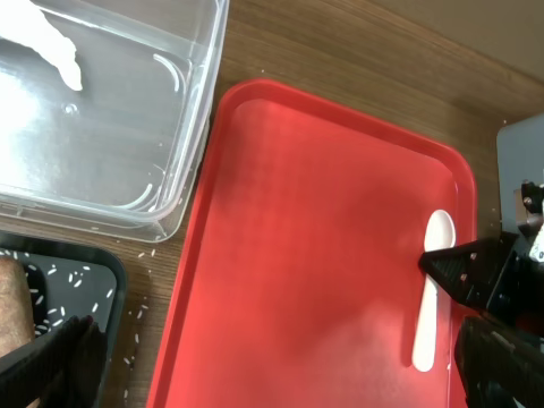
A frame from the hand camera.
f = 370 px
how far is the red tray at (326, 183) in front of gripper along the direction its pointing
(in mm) 268 millimeters in the pointing direction.
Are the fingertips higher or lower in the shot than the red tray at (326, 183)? The fingertips are lower in the shot.
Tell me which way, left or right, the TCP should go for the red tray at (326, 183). That's right.
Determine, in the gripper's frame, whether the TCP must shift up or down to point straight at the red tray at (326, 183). Move the gripper down.
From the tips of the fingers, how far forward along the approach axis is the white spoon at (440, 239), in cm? 26.6 centimeters forward.
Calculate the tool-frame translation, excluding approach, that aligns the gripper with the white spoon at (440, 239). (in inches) It's 6.7 inches right and 5.3 inches down.
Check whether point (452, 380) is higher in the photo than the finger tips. No.
